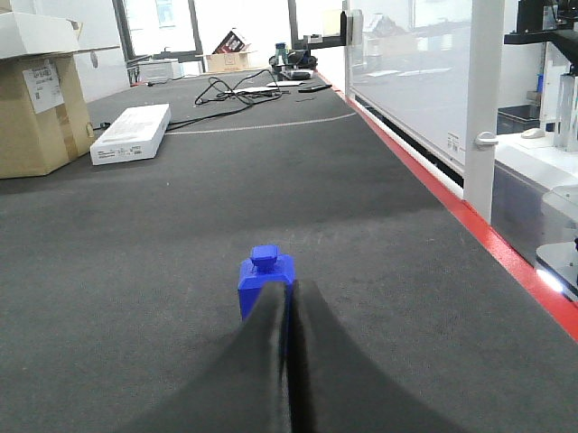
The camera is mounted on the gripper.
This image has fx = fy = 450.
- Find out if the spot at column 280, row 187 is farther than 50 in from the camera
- no
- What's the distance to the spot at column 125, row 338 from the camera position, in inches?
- 16.7 in
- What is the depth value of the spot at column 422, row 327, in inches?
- 15.8 in
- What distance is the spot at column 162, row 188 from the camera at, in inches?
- 33.5 in
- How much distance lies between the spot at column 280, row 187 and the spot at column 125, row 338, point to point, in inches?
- 16.8 in
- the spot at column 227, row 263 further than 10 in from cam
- yes
